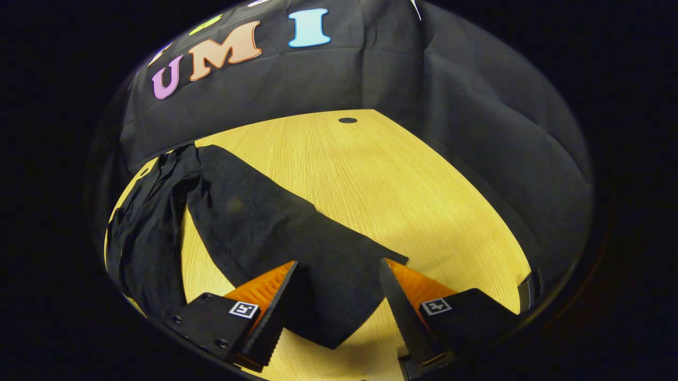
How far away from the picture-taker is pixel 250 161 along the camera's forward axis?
292 mm

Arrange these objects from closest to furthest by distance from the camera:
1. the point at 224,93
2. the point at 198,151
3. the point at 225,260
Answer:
the point at 225,260 < the point at 198,151 < the point at 224,93

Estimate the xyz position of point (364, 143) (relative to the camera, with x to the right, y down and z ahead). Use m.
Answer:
(0.057, -0.145, 0.326)

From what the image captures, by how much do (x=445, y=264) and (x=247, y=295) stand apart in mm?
182

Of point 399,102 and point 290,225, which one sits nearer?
point 290,225

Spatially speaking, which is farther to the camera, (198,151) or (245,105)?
(245,105)

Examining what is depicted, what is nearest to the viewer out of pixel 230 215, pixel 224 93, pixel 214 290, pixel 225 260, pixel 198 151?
pixel 214 290

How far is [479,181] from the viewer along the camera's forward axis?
54.8cm

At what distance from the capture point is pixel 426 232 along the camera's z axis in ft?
0.58

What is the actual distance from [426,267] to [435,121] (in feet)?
2.49

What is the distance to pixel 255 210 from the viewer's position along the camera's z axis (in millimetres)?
203

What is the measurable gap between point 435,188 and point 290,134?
1.111 feet

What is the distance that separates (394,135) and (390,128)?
0.06 metres

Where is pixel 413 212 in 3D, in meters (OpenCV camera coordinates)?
(0.095, 0.007, 0.198)

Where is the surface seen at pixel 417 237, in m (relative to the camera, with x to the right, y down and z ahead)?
(0.088, 0.037, 0.173)

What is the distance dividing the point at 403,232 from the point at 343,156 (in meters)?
0.18

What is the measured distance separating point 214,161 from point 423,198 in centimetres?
39.5

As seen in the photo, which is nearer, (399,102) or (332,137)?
(332,137)

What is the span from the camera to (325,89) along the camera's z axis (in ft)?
1.71

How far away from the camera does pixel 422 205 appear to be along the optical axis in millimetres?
205

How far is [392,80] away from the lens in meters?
0.50

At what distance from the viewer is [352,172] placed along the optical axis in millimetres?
251

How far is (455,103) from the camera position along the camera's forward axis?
45.7 cm
